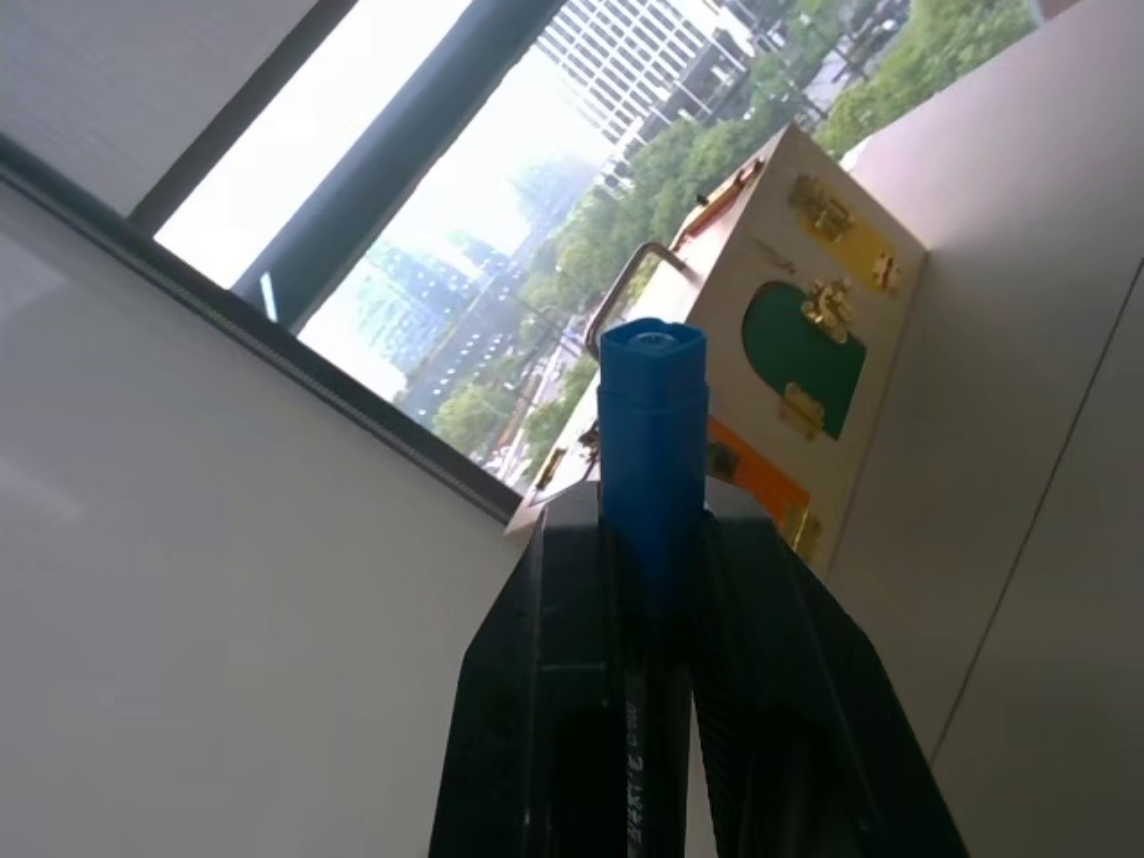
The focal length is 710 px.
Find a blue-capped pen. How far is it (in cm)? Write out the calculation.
Pixel: (653, 449)
Edges: (652, 319), (652, 617)
Size in the image = 617 - 319 = 298 px
Physical size ≈ 3.4 cm
Depth = focal length × physical size / size in the image = 710 × 3.4 / 298 = 8.1 cm
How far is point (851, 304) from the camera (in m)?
0.39
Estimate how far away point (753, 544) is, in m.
0.07
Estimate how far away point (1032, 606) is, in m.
0.23
